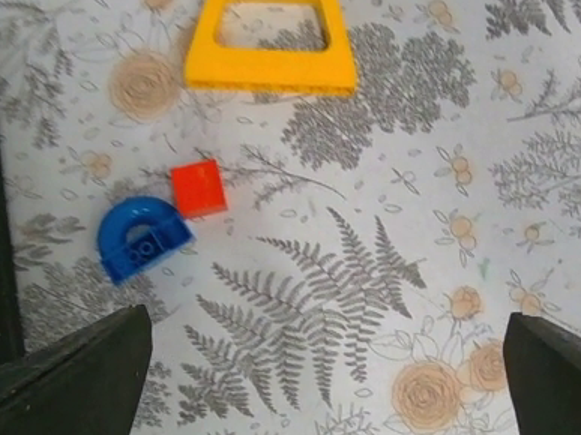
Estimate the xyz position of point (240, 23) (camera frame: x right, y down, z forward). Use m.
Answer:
(-0.028, -0.113, 0.385)

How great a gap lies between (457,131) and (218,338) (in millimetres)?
183

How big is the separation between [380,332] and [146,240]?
0.139 m

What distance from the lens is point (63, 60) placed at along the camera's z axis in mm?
378

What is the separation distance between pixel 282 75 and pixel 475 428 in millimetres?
227

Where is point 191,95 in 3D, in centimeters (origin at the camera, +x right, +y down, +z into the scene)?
(-5.6, -6.9, 37.8)

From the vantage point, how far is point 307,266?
0.366 m

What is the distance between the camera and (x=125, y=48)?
380 millimetres

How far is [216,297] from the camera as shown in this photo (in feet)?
1.187

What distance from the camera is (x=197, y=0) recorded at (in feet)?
1.265

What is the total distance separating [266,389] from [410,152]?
0.521ft

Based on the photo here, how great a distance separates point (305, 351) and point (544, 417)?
0.246 m

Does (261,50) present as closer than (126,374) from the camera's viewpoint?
No

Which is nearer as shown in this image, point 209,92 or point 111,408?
point 111,408

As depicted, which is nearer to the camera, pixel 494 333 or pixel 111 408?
pixel 111 408

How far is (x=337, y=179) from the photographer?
37.3 cm

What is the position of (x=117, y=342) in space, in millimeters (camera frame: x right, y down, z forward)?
(-35, 26, 134)

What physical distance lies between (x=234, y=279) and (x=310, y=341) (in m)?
0.054

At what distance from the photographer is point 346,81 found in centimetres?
36.5

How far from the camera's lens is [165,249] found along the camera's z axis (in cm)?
35.1

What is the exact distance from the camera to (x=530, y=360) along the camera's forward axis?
0.423 feet
